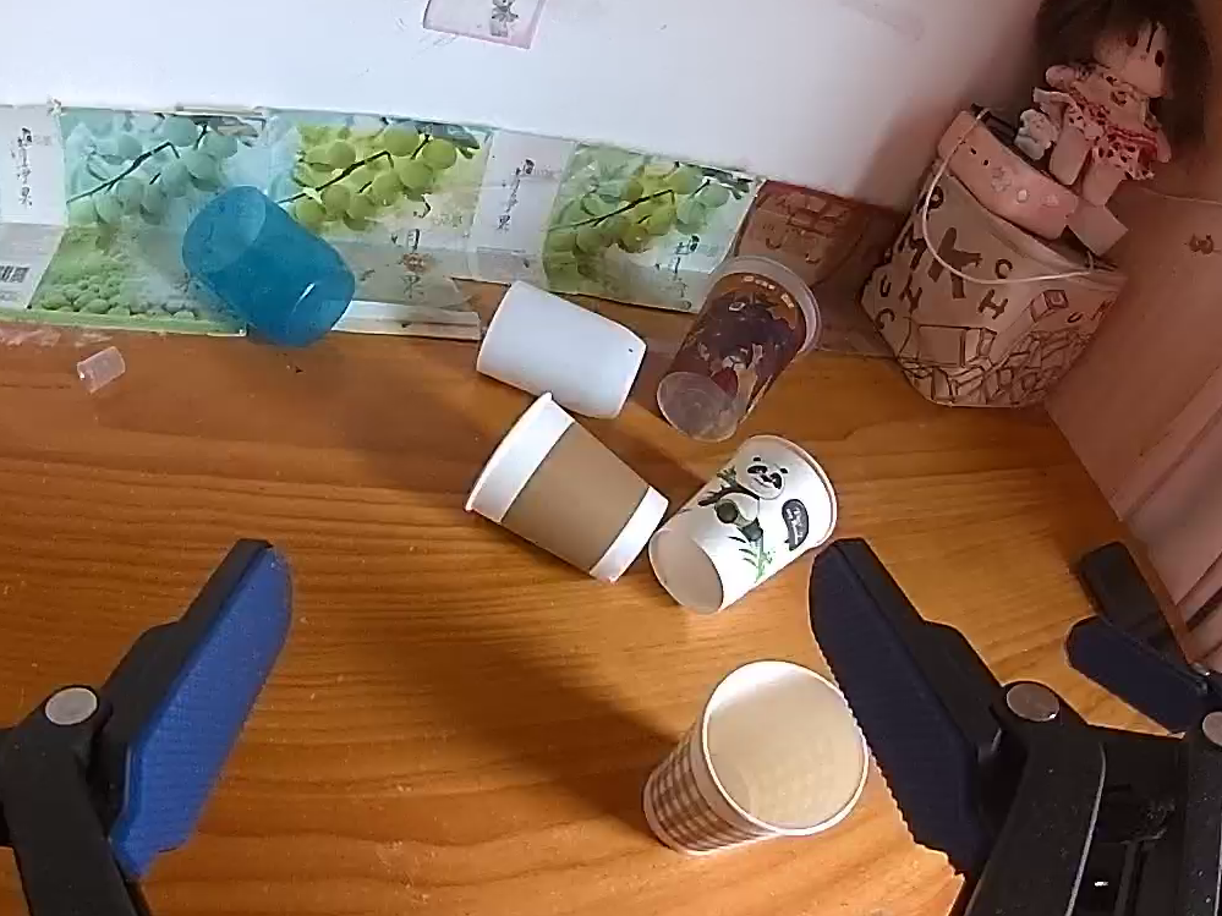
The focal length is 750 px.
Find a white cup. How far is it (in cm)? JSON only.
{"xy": [543, 343], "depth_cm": 42.9}
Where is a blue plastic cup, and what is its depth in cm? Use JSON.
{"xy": [245, 250], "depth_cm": 41.8}
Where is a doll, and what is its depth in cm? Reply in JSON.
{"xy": [1122, 39], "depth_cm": 42.6}
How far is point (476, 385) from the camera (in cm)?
45.5
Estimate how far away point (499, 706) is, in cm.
30.6
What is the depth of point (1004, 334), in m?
0.53
